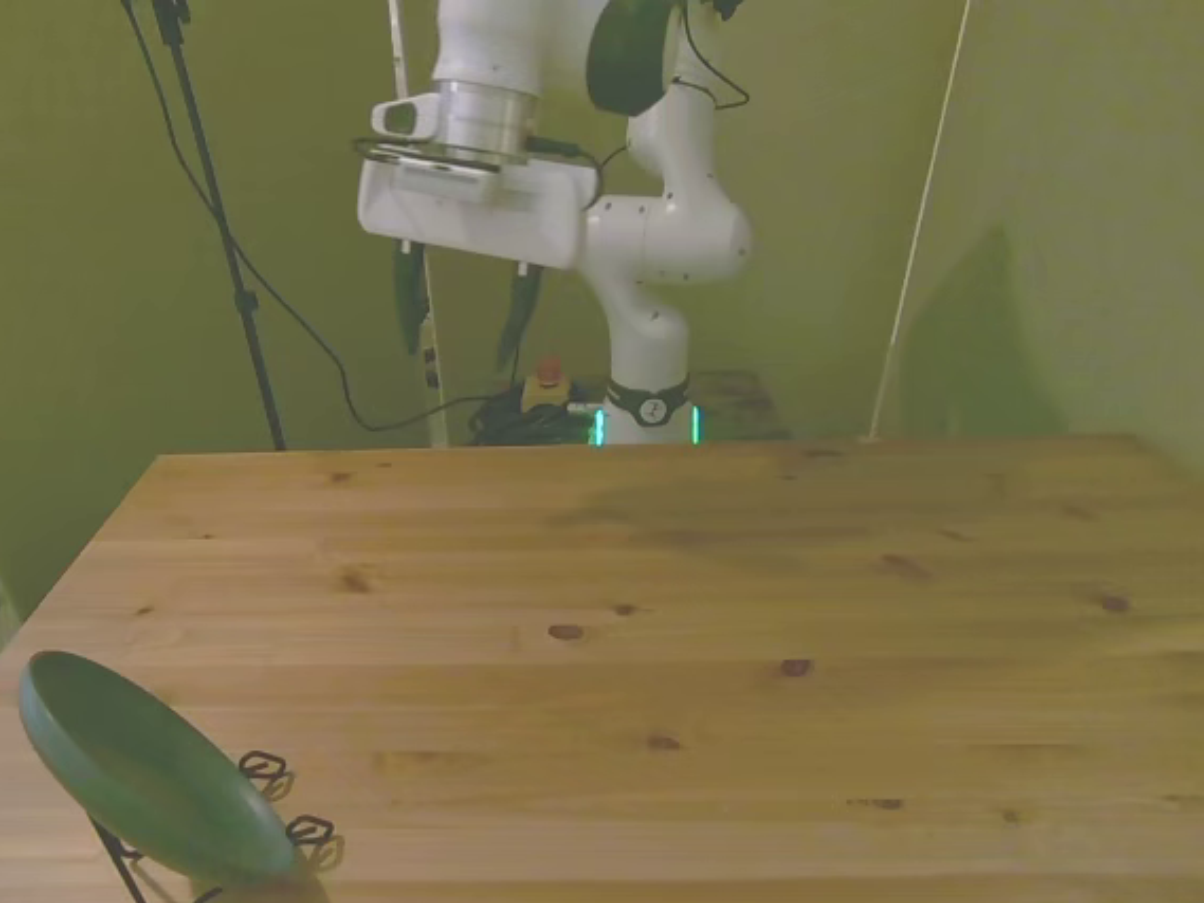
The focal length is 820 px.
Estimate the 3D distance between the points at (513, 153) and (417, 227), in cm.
10.5
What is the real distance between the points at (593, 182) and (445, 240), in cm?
13.3
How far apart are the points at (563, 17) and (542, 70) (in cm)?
4.2
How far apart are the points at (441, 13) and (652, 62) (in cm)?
17.3
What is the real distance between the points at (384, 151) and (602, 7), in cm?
20.8
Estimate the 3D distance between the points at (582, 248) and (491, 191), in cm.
8.8
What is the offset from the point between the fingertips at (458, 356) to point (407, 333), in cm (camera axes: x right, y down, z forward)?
-4.6, -2.0, -0.4
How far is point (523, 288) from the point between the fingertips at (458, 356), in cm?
9.3
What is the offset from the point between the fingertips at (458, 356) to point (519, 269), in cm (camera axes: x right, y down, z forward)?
5.7, -6.3, -5.7
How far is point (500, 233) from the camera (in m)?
0.68
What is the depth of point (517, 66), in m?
0.63
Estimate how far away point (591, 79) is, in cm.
68.0
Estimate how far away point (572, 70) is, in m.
0.68
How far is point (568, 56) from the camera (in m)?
0.67
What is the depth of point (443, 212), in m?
0.69
